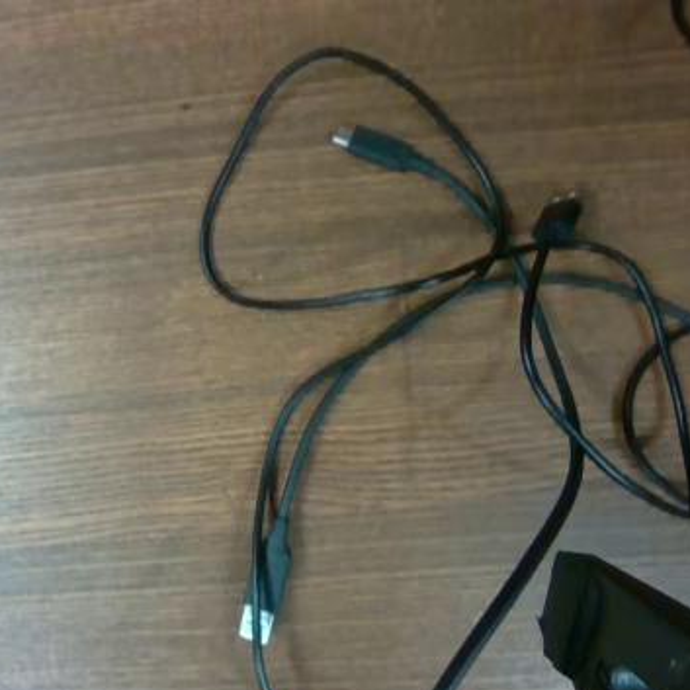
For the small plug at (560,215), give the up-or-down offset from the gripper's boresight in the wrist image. Up by 0.7 in.
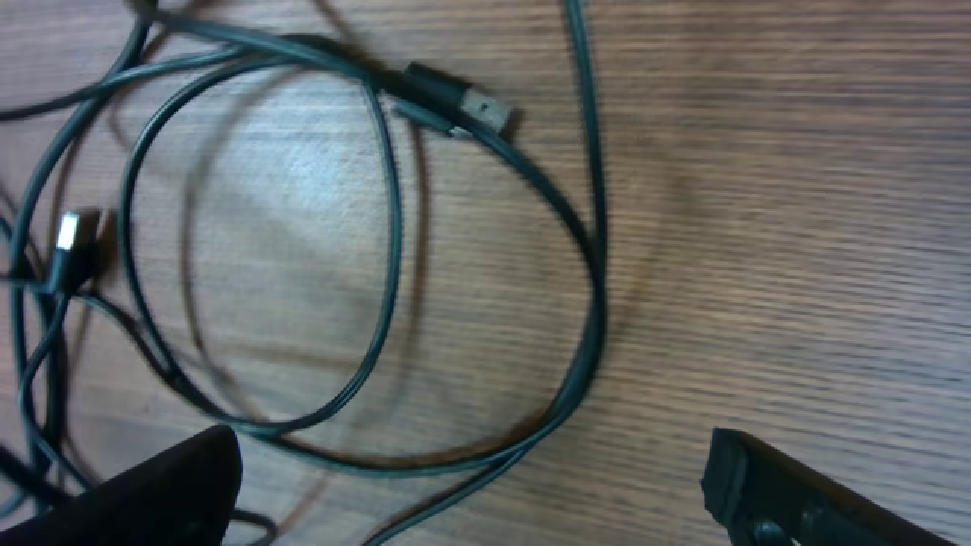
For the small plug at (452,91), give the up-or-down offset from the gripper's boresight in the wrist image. Up by 2.4 in.
